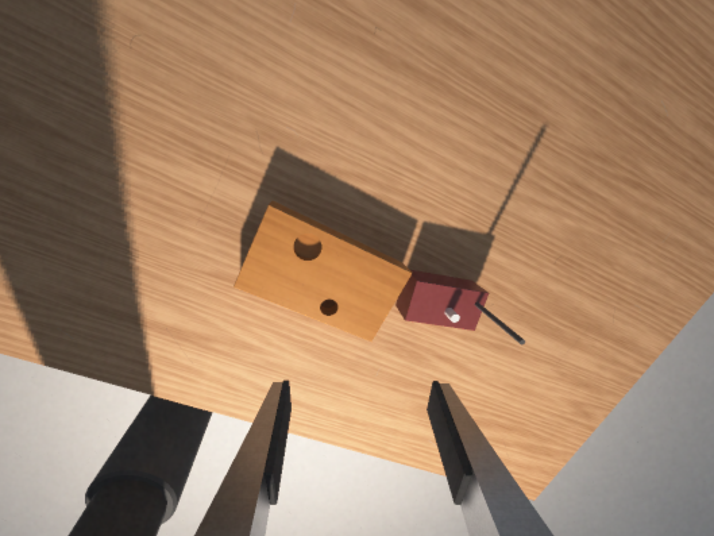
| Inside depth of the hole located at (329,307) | 0.015m |
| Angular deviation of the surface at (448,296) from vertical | 90° |
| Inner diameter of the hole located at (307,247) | 0.022m |
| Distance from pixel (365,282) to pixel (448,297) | 0.074m |
